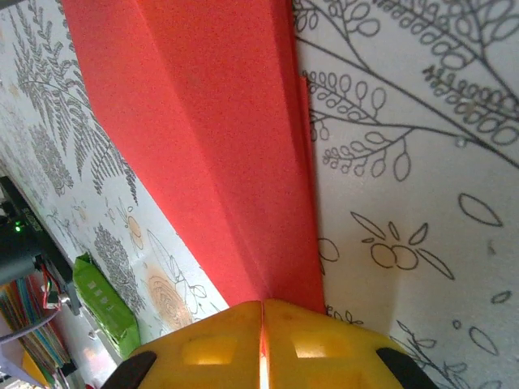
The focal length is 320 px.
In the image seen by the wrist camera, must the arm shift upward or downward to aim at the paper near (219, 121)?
Up.

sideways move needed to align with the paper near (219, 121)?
I'd say 0.4 inches to the left.

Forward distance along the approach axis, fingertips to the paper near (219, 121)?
0.2 inches along the approach axis.

